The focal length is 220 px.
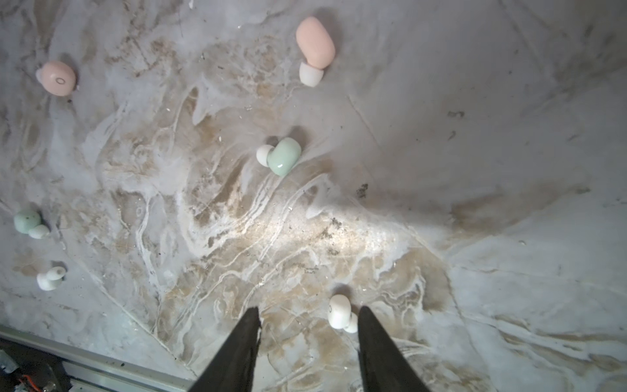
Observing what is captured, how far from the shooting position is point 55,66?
0.475ft

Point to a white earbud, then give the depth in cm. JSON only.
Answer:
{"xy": [340, 311], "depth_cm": 14.5}

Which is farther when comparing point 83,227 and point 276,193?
point 83,227

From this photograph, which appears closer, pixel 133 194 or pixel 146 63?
pixel 146 63

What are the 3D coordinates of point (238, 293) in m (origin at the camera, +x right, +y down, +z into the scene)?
(-0.057, 0.075, 0.177)

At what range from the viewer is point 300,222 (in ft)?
0.480

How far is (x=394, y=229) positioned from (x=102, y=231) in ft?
0.803

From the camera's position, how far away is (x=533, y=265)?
11.9cm

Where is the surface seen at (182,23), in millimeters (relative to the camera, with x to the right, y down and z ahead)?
(-74, -93, 128)

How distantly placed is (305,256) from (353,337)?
70 mm

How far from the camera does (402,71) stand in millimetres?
109

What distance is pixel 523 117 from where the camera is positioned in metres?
0.103

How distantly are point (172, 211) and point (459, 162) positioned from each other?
0.194 metres

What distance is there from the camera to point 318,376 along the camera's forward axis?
182 mm

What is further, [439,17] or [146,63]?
[146,63]

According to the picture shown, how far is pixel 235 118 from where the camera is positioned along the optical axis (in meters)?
0.136

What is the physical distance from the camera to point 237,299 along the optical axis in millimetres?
179

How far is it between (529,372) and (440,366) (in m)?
0.050
